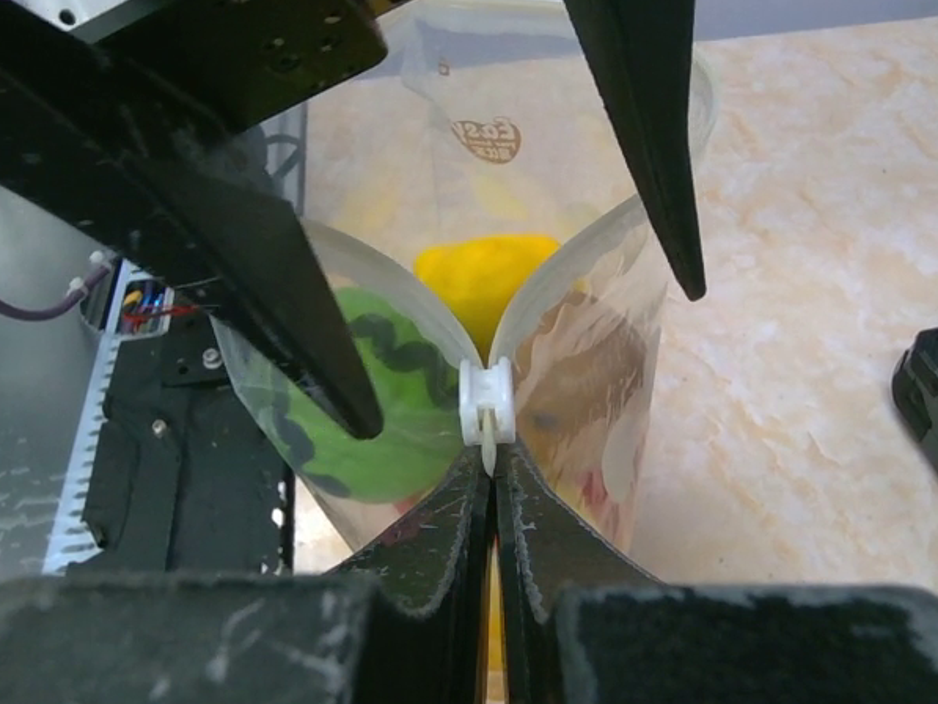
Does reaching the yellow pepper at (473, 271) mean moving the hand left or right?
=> Looks like left.
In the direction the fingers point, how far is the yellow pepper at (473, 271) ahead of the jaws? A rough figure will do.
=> Still 11 cm.
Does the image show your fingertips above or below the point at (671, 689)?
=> The fingertips appear above the point at (671, 689) in the image.
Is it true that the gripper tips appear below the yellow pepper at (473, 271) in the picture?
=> Yes.
